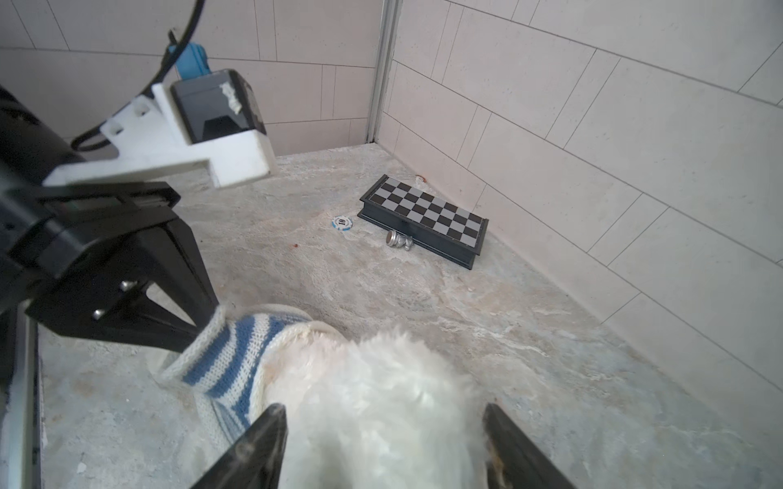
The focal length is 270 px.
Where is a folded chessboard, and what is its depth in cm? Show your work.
Position in the image: (424, 215)
Edges: (366, 192), (482, 246)
Apparent span = √((482 - 366)² + (246 - 192)²) = 128 px
Real span ≈ 24.9 cm
Distance from the camera = focal length · real span / apparent span = 270 · 24.9 / 128 = 52.5 cm
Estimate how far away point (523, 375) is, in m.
0.397
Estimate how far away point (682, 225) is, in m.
0.406
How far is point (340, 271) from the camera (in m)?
0.459
